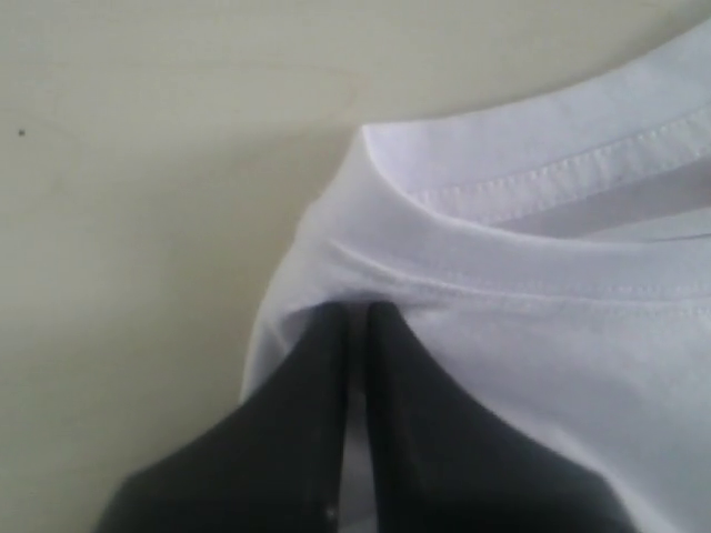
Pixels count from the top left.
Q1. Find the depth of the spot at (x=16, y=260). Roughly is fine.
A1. approximately 120 mm

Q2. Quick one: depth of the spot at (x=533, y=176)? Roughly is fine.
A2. approximately 126 mm

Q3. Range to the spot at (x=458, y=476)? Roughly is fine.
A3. approximately 62 mm

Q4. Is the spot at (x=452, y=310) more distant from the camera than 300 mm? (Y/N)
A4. N

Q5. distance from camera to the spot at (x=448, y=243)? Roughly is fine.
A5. approximately 125 mm

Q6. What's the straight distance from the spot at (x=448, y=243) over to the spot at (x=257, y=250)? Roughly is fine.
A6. approximately 43 mm

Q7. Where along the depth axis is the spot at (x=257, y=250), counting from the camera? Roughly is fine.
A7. approximately 122 mm

